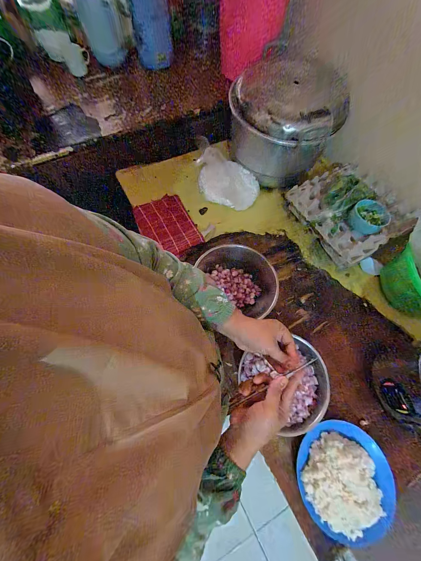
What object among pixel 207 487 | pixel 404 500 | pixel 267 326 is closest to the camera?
pixel 207 487

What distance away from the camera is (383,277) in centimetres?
66.5

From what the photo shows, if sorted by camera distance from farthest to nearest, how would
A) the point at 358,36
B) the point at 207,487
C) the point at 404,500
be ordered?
the point at 404,500 → the point at 358,36 → the point at 207,487

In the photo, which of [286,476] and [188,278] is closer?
[188,278]

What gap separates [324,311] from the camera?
0.664 metres

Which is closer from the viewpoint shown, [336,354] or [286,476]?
[286,476]

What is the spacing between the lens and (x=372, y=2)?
415 mm

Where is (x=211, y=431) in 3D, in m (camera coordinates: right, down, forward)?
(0.001, 0.220, 0.305)

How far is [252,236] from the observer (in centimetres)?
73.6

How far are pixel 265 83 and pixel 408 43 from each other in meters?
0.334

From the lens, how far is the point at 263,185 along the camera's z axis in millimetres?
809

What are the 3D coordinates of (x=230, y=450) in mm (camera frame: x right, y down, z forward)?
(29, 246, 303)

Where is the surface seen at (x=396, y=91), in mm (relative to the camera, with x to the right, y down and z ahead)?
(522, -532, 589)

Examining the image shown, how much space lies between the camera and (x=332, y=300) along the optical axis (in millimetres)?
682

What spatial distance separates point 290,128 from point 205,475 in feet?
2.658

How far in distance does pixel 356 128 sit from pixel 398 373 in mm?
728

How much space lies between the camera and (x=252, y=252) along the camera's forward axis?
24.49 inches

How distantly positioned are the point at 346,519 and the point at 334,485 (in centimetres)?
5.9

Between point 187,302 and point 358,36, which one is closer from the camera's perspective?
point 187,302

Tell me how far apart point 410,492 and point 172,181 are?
1345mm

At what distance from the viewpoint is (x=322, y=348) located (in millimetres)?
600

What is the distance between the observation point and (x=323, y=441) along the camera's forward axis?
495 millimetres

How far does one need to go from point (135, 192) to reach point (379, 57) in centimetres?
78.4
